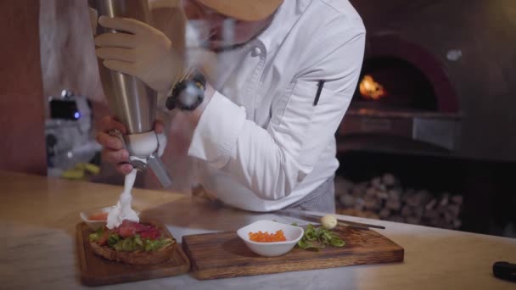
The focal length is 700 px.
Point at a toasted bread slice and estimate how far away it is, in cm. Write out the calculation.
Location: (135, 254)
Endpoints: (93, 251), (171, 255)
Apparent size = √((171 - 93)² + (255 - 251)²) = 78 px
Actual size ≈ 13.9 cm
Distance from the camera = focal length · actual size / apparent size = 700 · 13.9 / 78 = 124.7 cm
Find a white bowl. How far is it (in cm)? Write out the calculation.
Location: (271, 246)
Endpoints: (237, 234), (302, 237)
Apparent size = √((302 - 237)² + (237 - 234)²) = 65 px
Actual size ≈ 12.1 cm
Distance from the camera = focal length · actual size / apparent size = 700 · 12.1 / 65 = 130.3 cm
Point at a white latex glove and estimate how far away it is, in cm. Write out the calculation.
Location: (139, 52)
Endpoints: (98, 23), (179, 77)
Apparent size = √((179 - 98)² + (77 - 23)²) = 97 px
Actual size ≈ 16.6 cm
Distance from the camera = focal length · actual size / apparent size = 700 · 16.6 / 97 = 119.8 cm
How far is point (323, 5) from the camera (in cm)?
148.8
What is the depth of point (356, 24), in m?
1.469
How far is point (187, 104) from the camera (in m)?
1.289
